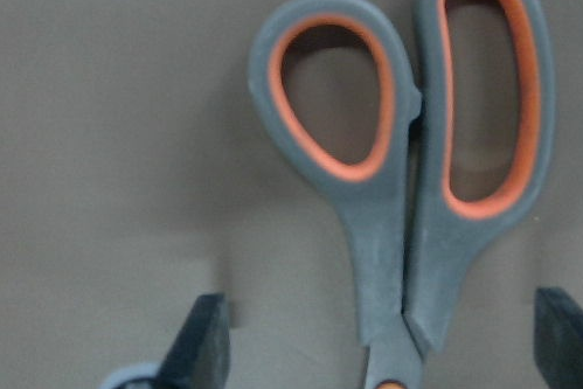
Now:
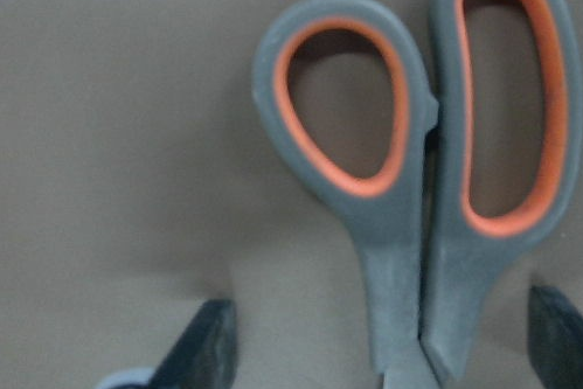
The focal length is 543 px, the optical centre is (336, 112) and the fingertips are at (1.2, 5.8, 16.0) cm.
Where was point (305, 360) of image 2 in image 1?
[296, 333]
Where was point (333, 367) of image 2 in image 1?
[322, 340]
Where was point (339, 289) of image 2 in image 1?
[328, 266]
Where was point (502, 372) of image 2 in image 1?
[480, 344]
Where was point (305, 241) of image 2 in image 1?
[296, 222]
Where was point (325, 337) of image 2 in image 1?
[314, 312]
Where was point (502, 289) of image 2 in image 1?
[480, 267]
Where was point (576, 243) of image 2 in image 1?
[548, 226]
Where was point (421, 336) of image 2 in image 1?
[404, 310]
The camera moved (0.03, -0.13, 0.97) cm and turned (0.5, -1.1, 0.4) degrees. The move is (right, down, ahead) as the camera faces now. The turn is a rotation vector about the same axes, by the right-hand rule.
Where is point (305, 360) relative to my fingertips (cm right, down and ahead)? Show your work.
Same point in image 1: (296, 333)
Lens distortion: small
Corrected for the turn = (296, 333) rotated by (-0.5, 1.1, -0.4) degrees = (308, 339)
Disparity in y = 339 - 360 = -21 px
Pixels from centre = 339 - 112 = 227 px
Depth = (focal length * move down - pixels from centre * move ahead) / disparity = (543 * (-0.13) - 227 * 0.97) / (-21) = (-70.59 - 220.19) / (-21) = -290.78 / (-21) = 13.8 cm
Right of the camera = (x - centre x) * depth / focal length = (305 - 336) * 13.8 / 543 = -0.8 cm
Down from the camera = (y - centre y) * depth / focal length = (360 - 112) * 13.8 / 543 = 6.3 cm
Offset = (right, down, depth) - fingertips = (-0.8, 6.3, 13.8) - (1.2, 5.8, 16.0) = (-2.0, 0.5, -2.2) cm
If I closed now, would that point be between the fingertips? maybe
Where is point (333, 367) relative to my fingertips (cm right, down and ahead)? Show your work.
Same point in image 1: (322, 340)
Lens distortion: small
Corrected for the turn = (322, 340) rotated by (-0.5, 1.1, -0.4) degrees = (334, 346)
Disparity in y = 346 - 367 = -21 px
Pixels from centre = 346 - 112 = 234 px
Depth = (focal length * move down - pixels from centre * move ahead) / disparity = (543 * (-0.13) - 234 * 0.97) / (-21) = (-70.59 - 226.98) / (-21) = -297.57 / (-21) = 14.2 cm
Right of the camera = (x - centre x) * depth / focal length = (333 - 336) * 14.2 / 543 = -0.1 cm
Down from the camera = (y - centre y) * depth / focal length = (367 - 112) * 14.2 / 543 = 6.7 cm
Offset = (right, down, depth) - fingertips = (-0.1, 6.7, 14.2) - (1.2, 5.8, 16.0) = (-1.3, 0.9, -1.8) cm
If I closed now, would that point be between the fingertips? yes
